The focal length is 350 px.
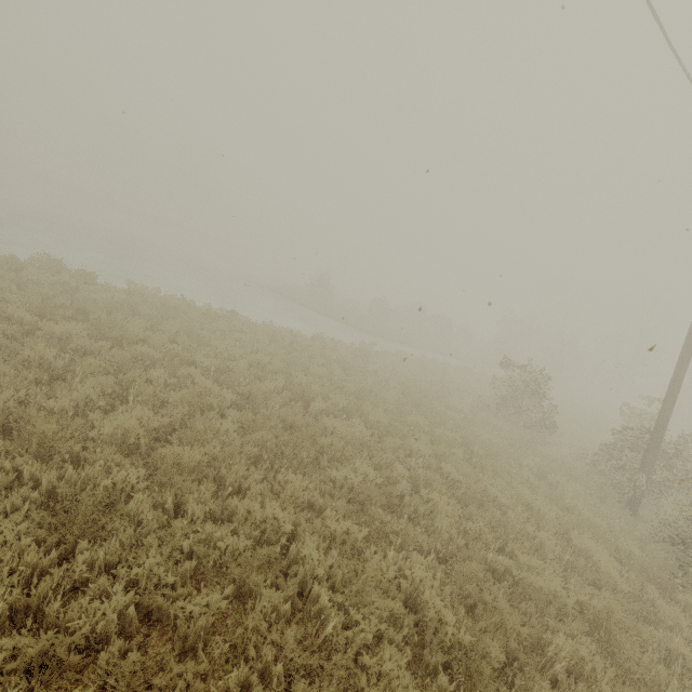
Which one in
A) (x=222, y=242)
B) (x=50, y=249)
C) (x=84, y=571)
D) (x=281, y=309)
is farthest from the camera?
(x=222, y=242)

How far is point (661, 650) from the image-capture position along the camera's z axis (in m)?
5.08

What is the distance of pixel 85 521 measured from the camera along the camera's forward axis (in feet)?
12.6

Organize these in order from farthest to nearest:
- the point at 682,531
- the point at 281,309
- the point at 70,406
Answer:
the point at 281,309 → the point at 682,531 → the point at 70,406

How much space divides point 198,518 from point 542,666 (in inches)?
192

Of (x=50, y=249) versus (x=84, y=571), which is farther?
(x=50, y=249)

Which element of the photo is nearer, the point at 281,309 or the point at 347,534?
the point at 347,534

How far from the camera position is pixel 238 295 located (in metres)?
22.5

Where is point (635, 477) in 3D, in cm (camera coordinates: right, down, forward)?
(839, 381, 1004)

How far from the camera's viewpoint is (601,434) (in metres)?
19.5

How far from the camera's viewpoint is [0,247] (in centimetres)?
1402

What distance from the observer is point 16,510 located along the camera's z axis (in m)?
3.91

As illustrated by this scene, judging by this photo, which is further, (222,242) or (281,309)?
(222,242)

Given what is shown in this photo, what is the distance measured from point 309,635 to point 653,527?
9289 millimetres

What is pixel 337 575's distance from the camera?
4434 millimetres

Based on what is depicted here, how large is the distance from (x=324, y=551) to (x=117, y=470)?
9.88 feet

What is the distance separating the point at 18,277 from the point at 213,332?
17.6 feet

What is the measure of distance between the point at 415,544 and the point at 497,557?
1.52m

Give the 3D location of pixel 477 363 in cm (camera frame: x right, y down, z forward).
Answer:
(1179, 160, 3105)

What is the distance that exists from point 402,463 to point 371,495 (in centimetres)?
236

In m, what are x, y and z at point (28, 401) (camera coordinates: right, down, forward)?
(-5.04, 0.88, 5.50)

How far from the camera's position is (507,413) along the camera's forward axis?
15758 mm
